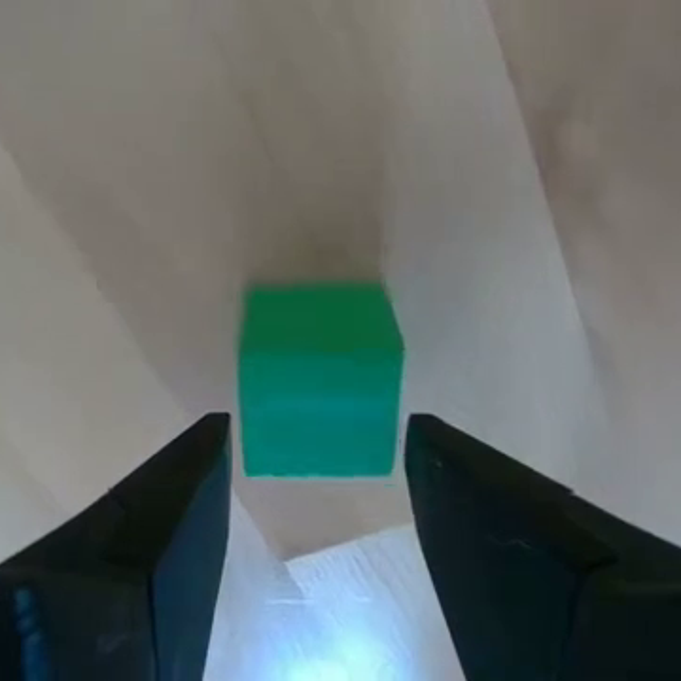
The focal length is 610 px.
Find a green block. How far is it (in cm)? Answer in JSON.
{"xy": [320, 352], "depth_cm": 11.0}
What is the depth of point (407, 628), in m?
0.19
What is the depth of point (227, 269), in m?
0.14
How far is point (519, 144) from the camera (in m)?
0.12
